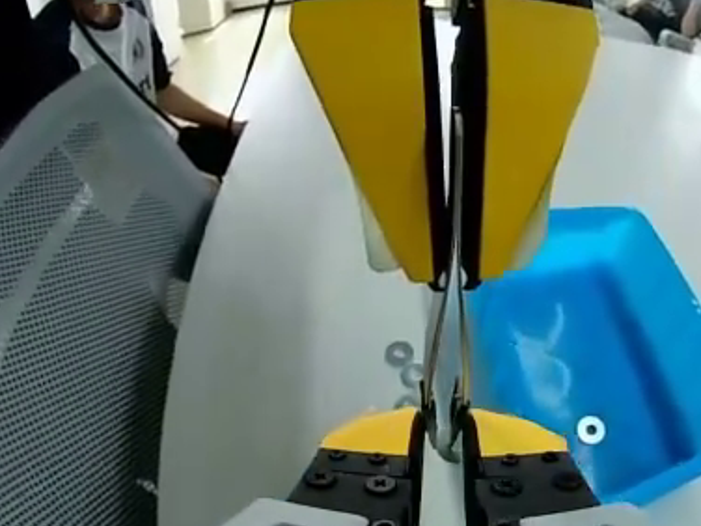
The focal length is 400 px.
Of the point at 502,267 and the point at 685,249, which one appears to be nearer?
the point at 502,267

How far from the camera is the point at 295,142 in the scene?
1.239ft

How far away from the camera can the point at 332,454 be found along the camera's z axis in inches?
3.31

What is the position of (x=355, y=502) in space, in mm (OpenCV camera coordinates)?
(-2, 46, 67)

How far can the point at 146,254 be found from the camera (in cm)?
26.8

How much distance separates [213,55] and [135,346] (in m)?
3.197

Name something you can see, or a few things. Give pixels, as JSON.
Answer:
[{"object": "tweezers", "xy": [444, 340]}]

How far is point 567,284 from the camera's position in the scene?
0.229m

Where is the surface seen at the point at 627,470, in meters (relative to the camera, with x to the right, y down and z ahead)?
(0.133, 0.114, 0.146)

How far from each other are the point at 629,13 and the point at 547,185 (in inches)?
96.63

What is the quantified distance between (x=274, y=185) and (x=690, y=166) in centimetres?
43.5

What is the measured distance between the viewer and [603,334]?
0.662 ft

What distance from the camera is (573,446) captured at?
0.164 m

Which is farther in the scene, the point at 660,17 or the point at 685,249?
the point at 660,17

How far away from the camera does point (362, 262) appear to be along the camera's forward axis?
267 millimetres

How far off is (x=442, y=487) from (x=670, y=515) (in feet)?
0.415

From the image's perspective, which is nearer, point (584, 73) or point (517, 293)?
point (584, 73)

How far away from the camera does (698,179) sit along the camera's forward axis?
28.7 centimetres
